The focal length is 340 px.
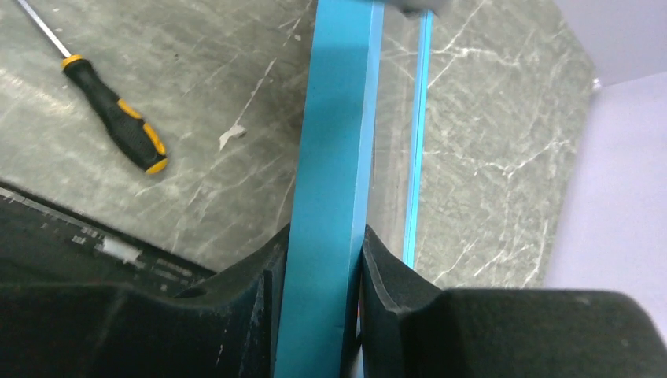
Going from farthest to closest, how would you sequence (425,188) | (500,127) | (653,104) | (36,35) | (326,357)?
(653,104)
(500,127)
(425,188)
(36,35)
(326,357)

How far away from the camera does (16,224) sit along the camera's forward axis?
0.812ft

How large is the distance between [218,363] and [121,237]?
0.271 meters

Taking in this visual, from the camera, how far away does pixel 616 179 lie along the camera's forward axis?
66.1 centimetres

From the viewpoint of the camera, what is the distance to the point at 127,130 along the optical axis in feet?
0.865

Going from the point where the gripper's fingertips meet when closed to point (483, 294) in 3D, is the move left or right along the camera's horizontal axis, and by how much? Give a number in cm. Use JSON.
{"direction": "right", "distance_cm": 2.0}

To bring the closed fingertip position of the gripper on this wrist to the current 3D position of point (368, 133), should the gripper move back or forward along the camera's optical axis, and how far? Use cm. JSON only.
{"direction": "back", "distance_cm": 4.3}

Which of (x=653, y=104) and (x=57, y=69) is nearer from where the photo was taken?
(x=57, y=69)

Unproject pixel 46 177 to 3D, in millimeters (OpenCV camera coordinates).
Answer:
(-225, -8, 258)

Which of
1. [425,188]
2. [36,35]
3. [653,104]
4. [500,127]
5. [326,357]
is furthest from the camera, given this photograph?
[653,104]

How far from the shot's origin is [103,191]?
0.909 feet

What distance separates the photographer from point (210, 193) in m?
0.321

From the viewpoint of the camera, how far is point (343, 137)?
101mm

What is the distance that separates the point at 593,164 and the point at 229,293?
2.779 ft

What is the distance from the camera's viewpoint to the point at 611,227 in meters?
0.626

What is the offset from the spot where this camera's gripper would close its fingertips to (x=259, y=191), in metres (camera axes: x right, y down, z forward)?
(-0.076, -0.014, 0.196)

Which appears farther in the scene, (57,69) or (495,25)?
(495,25)

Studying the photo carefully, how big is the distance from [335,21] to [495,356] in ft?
0.350

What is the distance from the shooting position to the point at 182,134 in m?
0.309

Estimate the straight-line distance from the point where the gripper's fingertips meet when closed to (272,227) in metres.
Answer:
0.213

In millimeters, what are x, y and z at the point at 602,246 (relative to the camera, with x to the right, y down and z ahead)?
(484, 108, 620)

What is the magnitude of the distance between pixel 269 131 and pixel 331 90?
259 millimetres

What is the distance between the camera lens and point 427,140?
471 mm

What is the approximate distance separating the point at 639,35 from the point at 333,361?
88.0cm

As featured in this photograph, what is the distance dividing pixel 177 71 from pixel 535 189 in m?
0.595

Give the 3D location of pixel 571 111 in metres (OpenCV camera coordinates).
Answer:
(0.474, -0.155, 0.691)

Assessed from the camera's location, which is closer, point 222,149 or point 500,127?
point 222,149
